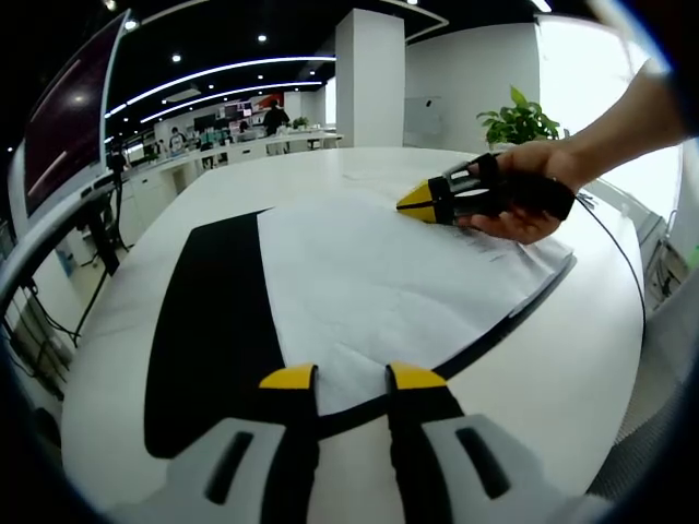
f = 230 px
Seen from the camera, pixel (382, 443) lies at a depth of 8.7 centimetres.
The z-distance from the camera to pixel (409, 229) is 25.2 centimetres.
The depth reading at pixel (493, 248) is 21.6 centimetres.
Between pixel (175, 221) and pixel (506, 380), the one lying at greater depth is pixel (175, 221).
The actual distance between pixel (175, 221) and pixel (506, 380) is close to 51.2 centimetres.
